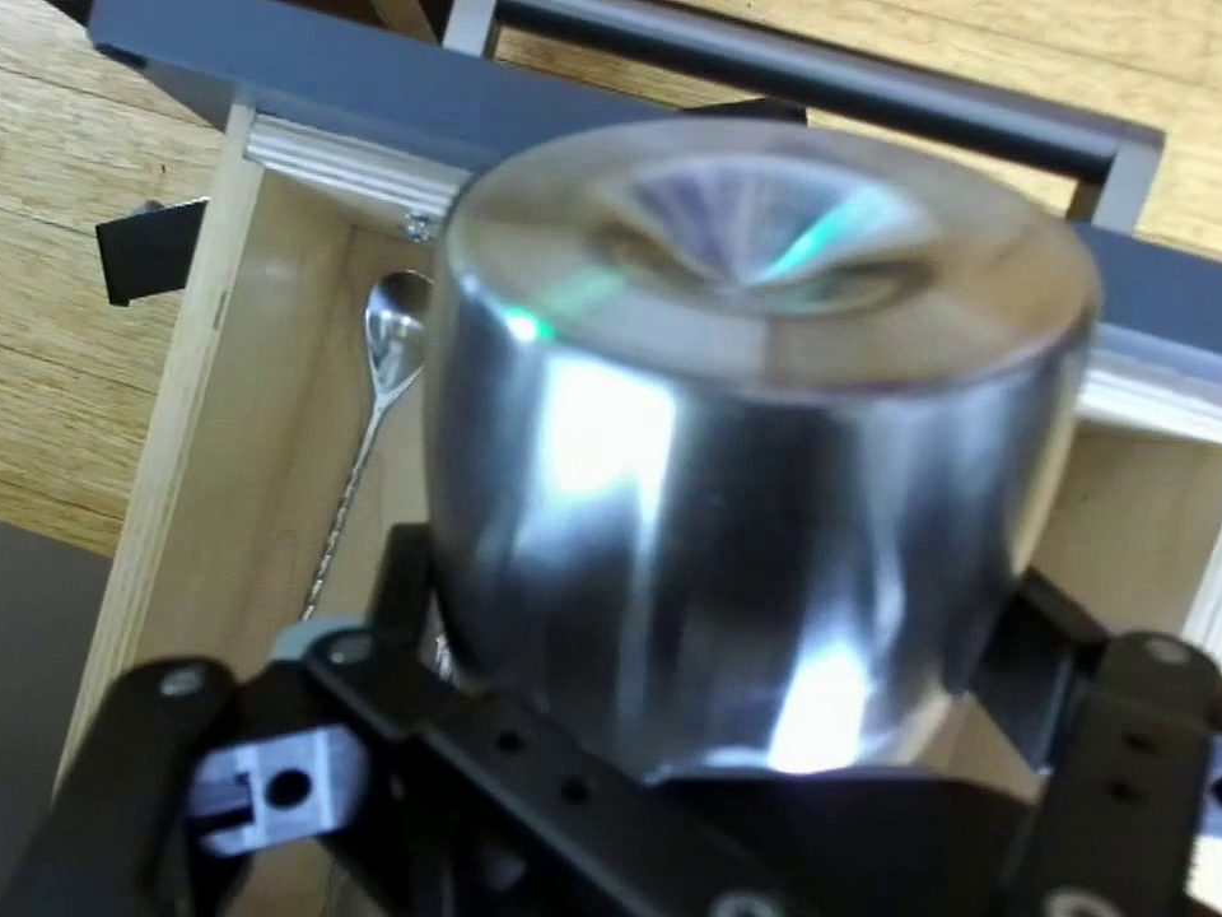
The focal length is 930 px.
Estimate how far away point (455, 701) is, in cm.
10.0
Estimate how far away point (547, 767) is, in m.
0.088
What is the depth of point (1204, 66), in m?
0.852
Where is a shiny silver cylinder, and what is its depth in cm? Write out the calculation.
Pixel: (763, 313)
Edges: (427, 413), (1050, 494)
Span in the image = √((1050 - 427)² + (494 - 413)²) = 628 px
Real span ≈ 8.2 cm
Distance = focal length · real span / span in the image = 930 · 8.2 / 628 = 12.1 cm
